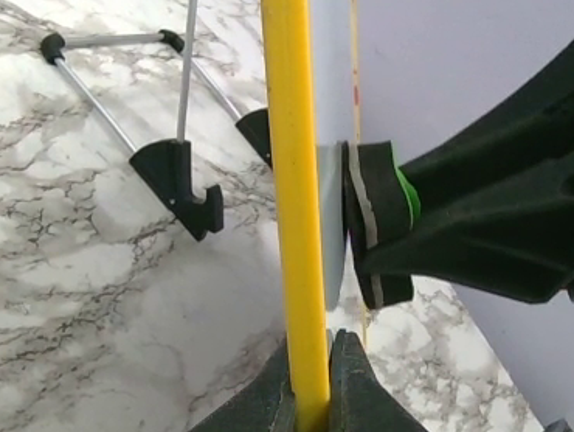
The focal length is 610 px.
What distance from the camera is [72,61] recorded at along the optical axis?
0.446 m

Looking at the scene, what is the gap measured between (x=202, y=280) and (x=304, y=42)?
327mm

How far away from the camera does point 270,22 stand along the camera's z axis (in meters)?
0.088

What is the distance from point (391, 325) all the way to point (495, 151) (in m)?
0.343

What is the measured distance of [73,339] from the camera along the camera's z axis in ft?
1.021

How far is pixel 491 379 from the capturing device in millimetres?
614

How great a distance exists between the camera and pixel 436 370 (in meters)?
0.546

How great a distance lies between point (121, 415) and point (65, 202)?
129mm

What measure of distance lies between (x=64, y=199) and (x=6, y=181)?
0.031 m

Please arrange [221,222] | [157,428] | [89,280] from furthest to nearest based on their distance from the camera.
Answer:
1. [221,222]
2. [89,280]
3. [157,428]

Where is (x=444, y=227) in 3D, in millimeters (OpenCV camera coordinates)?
(55, 4, 209)

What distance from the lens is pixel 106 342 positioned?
32.3cm

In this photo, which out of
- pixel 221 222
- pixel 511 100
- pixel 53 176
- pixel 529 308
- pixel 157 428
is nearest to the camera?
pixel 511 100

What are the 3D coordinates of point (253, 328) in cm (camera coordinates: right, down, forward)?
(-2.2, 7.6, 40.8)

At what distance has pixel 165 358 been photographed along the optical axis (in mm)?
343

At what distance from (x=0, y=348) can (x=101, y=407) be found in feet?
0.175

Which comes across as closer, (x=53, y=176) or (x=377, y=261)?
(x=377, y=261)

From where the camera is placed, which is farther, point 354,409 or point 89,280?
point 89,280

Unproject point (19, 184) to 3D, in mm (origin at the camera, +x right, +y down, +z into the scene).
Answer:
(-145, -16, 348)

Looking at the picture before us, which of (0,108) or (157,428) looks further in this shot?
(0,108)

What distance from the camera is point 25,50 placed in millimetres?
419

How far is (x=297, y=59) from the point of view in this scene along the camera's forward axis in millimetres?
89

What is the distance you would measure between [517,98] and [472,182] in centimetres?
3.4
